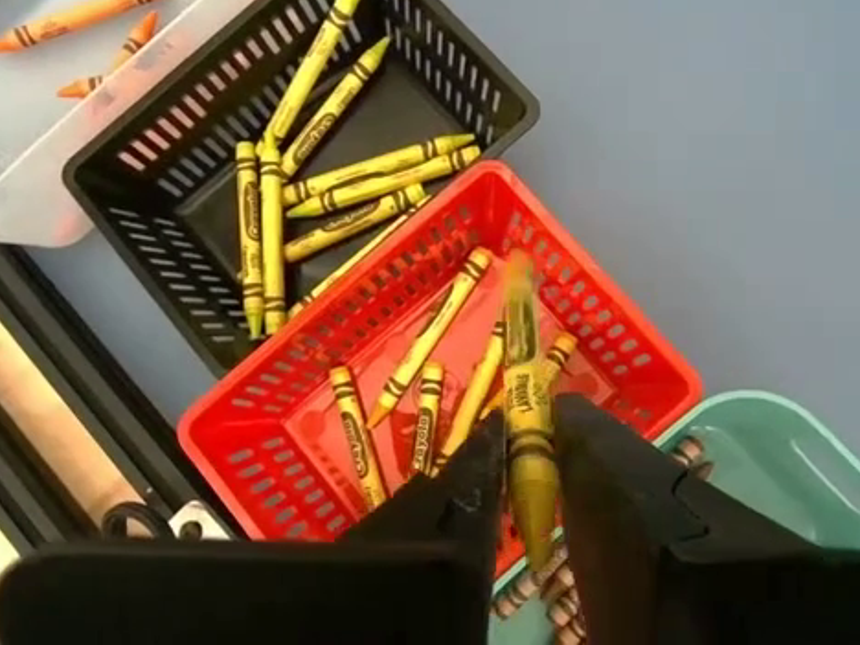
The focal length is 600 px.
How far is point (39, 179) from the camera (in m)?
0.228
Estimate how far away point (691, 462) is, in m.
0.243
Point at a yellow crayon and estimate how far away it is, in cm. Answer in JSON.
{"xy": [478, 261], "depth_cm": 25.4}
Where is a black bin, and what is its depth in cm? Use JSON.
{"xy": [151, 173], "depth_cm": 25.2}
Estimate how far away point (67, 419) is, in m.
0.271
